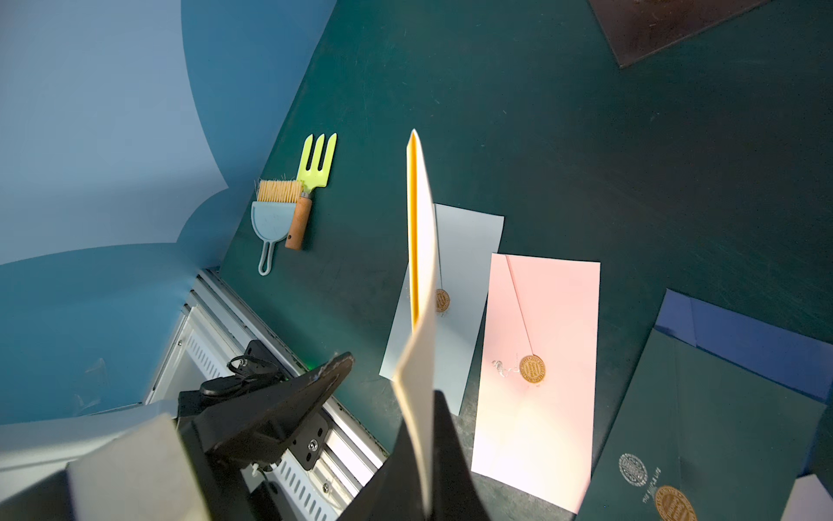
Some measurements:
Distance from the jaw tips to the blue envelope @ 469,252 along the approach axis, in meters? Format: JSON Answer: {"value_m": 0.256}
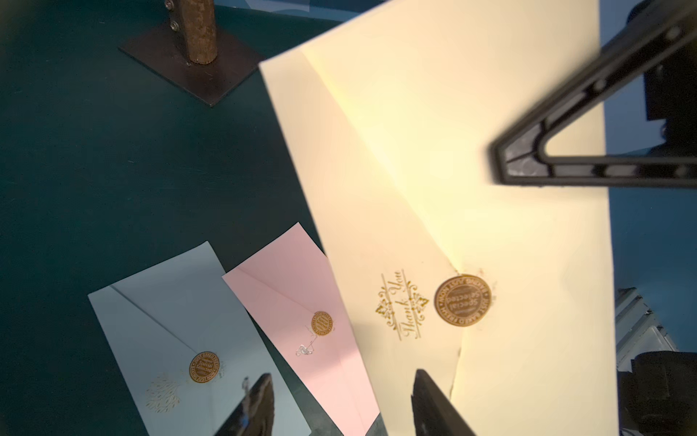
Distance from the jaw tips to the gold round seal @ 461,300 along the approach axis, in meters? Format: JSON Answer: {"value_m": 0.030}
